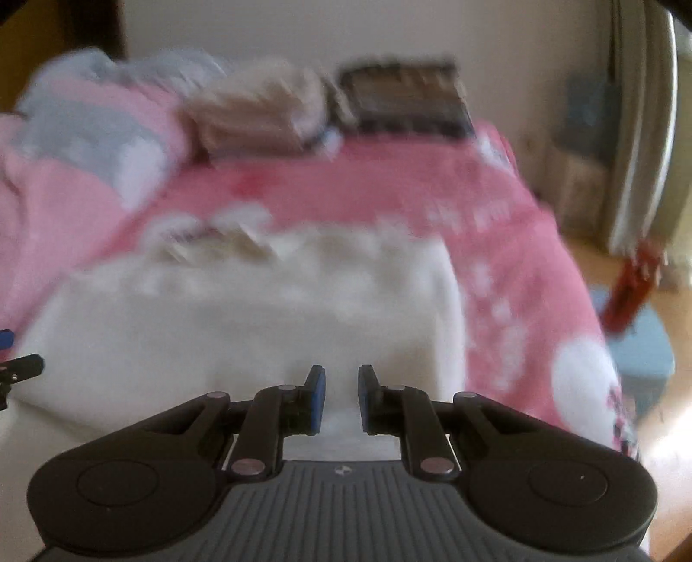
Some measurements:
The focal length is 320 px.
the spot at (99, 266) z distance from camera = 32.3 cm
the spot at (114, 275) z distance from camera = 30.9 cm
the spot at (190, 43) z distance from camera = 112.8 cm
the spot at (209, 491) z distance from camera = 4.8 cm
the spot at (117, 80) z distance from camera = 46.1 cm
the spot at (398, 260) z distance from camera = 25.1 cm
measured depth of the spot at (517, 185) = 36.0 cm
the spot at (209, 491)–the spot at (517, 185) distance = 44.0 cm
